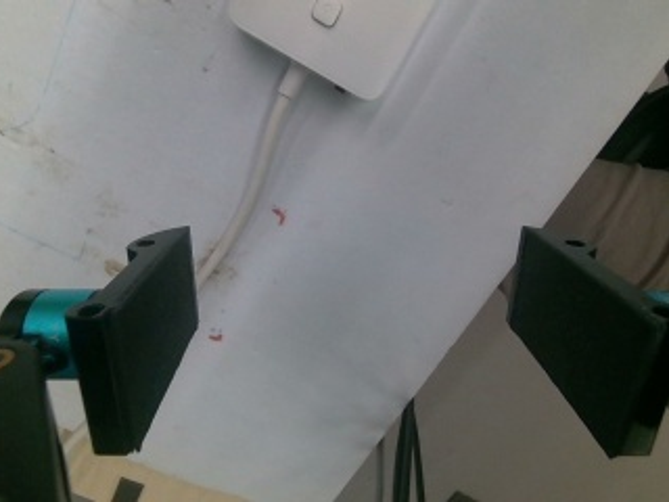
the depth at pixel (195, 84)?
250 millimeters

How far would I have to move to get from pixel (285, 178) to pixel (109, 314) in a straight line?
207 millimeters

Any idea how far pixel (195, 84) is from pixel (615, 346)?
239 millimeters

